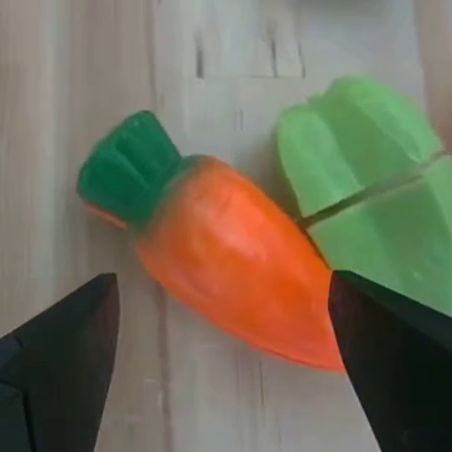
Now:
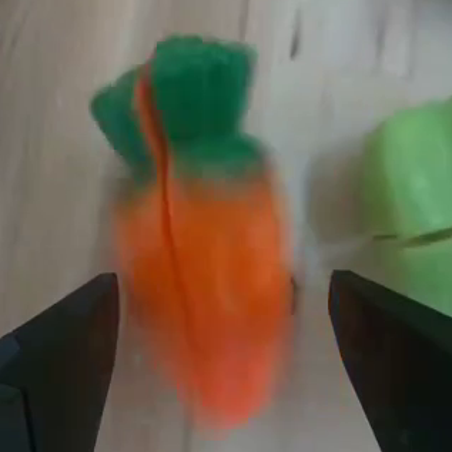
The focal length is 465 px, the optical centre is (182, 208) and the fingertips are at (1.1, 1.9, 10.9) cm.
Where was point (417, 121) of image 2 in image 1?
[302, 117]
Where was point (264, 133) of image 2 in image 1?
[191, 147]
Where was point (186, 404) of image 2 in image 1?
[164, 400]
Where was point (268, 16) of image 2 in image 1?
[172, 47]
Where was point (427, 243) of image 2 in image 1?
[327, 216]
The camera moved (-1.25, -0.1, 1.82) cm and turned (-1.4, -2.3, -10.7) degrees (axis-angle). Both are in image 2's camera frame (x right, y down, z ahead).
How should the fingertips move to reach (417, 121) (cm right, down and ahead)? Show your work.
Match in image 1: (302, 117)
Lens distortion: small
Without the rotation = (302, 117) rotated by (1.4, 2.3, 10.7) degrees = (339, 130)
Parallax in x = 339 - 417 = -78 px
Pixels from centre = 339 - 182 = 157 px
Depth = (focal length * move right - pixels from centre * move ahead) / parallax = (465 * (-1.25) - 157 * 1.82) / (-78) = (-581.25 - 285.74) / (-78) = -866.99 / (-78) = 11.1 cm
Right of the camera = (x - centre x) * depth / focal length = (417 - 182) * 11.1 / 465 = 5.6 cm
Down from the camera = (y - centre y) * depth / focal length = (121 - 208) * 11.1 / 465 = -2.1 cm
From the fingertips = (right, down, depth) - fingertips = (5.6, -2.1, 11.1) - (1.1, 1.9, 10.9) = (4.5, -4.0, 0.2) cm
Between the fingers? no
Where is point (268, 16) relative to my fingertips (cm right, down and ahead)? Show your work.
Match in image 1: (172, 47)
Lens distortion: small
Without the rotation = (172, 47) rotated by (1.4, 2.3, 10.7) degrees = (222, 37)
Parallax in x = 222 - 268 = -46 px
Pixels from centre = 222 - 182 = 40 px
Depth = (focal length * move right - pixels from centre * move ahead) / parallax = (465 * (-1.25) - 40 * 1.82) / (-46) = (-581.25 - 72.8) / (-46) = -654.05 / (-46) = 14.2 cm
Right of the camera = (x - centre x) * depth / focal length = (268 - 182) * 14.2 / 465 = 2.6 cm
Down from the camera = (y - centre y) * depth / focal length = (16 - 208) * 14.2 / 465 = -5.9 cm
From the fingertips = (right, down, depth) - fingertips = (2.6, -5.9, 14.2) - (1.1, 1.9, 10.9) = (1.5, -7.8, 3.3) cm
Between the fingers? no
